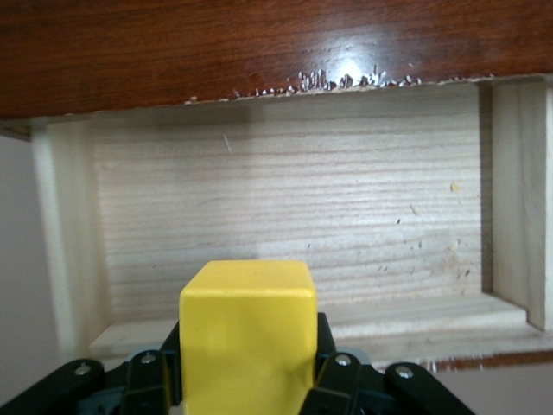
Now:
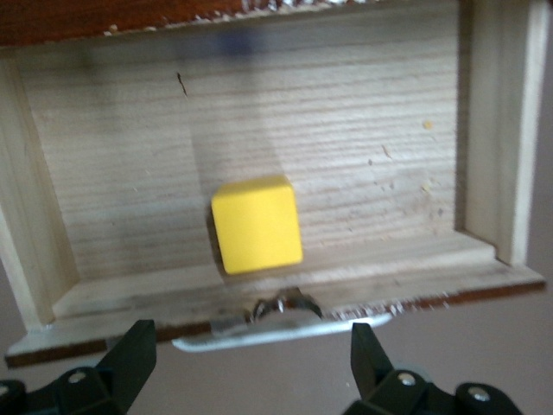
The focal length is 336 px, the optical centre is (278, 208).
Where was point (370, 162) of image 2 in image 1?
[399, 222]
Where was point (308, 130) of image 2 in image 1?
[341, 189]
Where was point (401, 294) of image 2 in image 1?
[434, 353]
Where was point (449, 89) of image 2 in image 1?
[473, 158]
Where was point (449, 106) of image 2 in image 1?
[474, 174]
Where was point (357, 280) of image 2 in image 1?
[388, 337]
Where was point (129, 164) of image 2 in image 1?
[174, 213]
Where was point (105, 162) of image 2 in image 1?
[153, 209]
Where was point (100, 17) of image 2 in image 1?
[184, 90]
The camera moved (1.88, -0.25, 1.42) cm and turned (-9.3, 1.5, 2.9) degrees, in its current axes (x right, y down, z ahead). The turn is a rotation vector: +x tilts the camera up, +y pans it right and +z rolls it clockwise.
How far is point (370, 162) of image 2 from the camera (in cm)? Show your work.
Same point in image 1: (399, 222)
Lens distortion: small
With the camera's turn undone = (399, 222) rotated by (9.3, -1.5, -2.9) degrees = (389, 161)
Parallax in x = 389 - 370 = 19 px
Pixels from centre = 389 - 278 = 111 px
Depth = (focal length · move right - pixels from centre · move ahead) / parallax = (336 · 1.88 - 111 · 1.42) / 19 = (631.68 - 157.62) / 19 = 474.06 / 19 = 25.0 cm
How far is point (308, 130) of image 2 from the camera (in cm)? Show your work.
Same point in image 1: (341, 189)
Lens distortion: small
With the camera's turn undone = (341, 189) rotated by (9.3, -1.5, -2.9) degrees = (331, 130)
Parallax in x = 331 - 308 = 23 px
Pixels from centre = 331 - 278 = 53 px
Depth = (focal length · move right - pixels from centre · move ahead) / parallax = (336 · 1.88 - 53 · 1.42) / 23 = (631.68 - 75.26) / 23 = 556.42 / 23 = 24.2 cm
